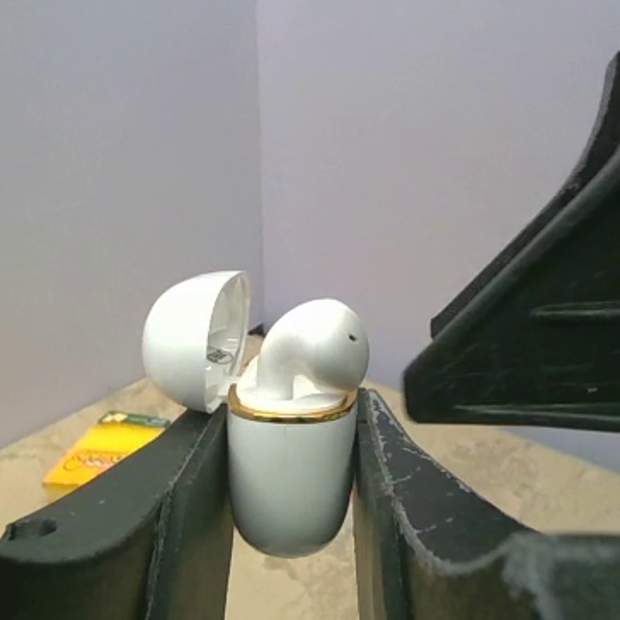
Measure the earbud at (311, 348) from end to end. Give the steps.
Real size ≈ 1.8 cm
Edges: (257, 356), (367, 340)
Size in pixels = √((367 − 257)² + (356 − 340)²) = 111 px
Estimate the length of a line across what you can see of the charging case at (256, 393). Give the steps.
Real size ≈ 4.9 cm
Edges: (190, 280), (337, 530)
Size in pixels = √((337 − 190)² + (530 − 280)²) = 290 px
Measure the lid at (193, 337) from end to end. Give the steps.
Real size ≈ 2.3 cm
Edges: (182, 403), (205, 274)
Size in pixels = √((205 − 182)² + (403 − 274)²) = 131 px
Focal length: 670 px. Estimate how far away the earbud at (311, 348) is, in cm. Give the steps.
Distance from the camera = focal length × real size ÷ size in pixels = 670 × 1.8 ÷ 111 = 10.9 cm
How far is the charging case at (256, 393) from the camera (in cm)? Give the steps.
Distance from the camera = focal length × real size ÷ size in pixels = 670 × 4.9 ÷ 290 = 11.3 cm
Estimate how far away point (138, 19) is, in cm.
69.6
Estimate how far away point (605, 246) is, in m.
0.131
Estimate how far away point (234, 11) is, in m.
0.799
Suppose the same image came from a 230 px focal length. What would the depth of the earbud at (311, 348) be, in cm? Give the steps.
Distance from the camera = focal length × real size ÷ size in pixels = 230 × 1.8 ÷ 111 = 3.7 cm
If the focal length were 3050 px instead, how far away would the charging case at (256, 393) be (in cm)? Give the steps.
Distance from the camera = focal length × real size ÷ size in pixels = 3050 × 4.9 ÷ 290 = 51.5 cm
